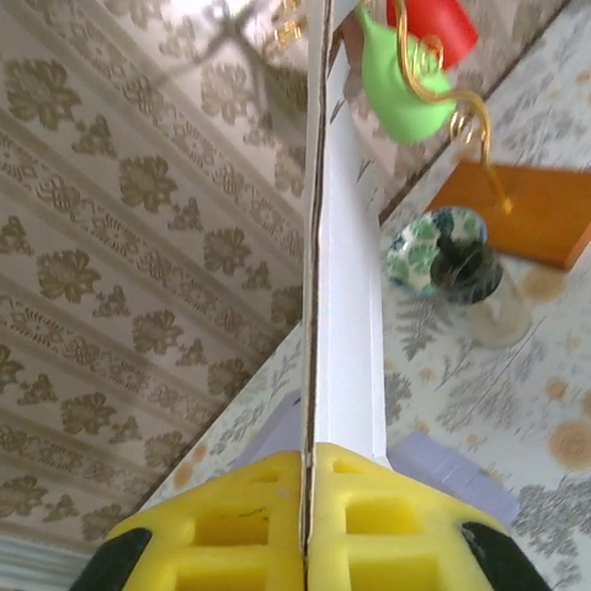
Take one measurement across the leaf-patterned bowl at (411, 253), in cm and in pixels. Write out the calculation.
Physical size ≈ 12.0 cm
Opposite edges: (397, 285), (468, 209)
Size in the image = √((468 − 397)² + (285 − 209)²) = 104 px
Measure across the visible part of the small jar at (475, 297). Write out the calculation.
Physical size ≈ 6.0 cm
Opposite edges: (451, 311), (510, 278)
Size in the image = √((510 − 451)² + (311 − 278)²) = 68 px
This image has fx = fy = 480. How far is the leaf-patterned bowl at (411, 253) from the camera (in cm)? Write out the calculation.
Distance from the camera = focal length × physical size ÷ size in the image = 480 × 12.0 ÷ 104 = 55.4 cm
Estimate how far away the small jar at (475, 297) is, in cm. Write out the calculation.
Distance from the camera = focal length × physical size ÷ size in the image = 480 × 6.0 ÷ 68 = 42.4 cm
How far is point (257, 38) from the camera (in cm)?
55.5
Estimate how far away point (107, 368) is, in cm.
62.0
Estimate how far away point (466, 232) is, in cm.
56.8
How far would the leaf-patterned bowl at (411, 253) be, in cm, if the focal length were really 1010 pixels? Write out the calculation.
Distance from the camera = focal length × physical size ÷ size in the image = 1010 × 12.0 ÷ 104 = 116.5 cm
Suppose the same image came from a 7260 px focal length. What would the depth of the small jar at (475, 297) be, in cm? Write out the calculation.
Distance from the camera = focal length × physical size ÷ size in the image = 7260 × 6.0 ÷ 68 = 640.6 cm
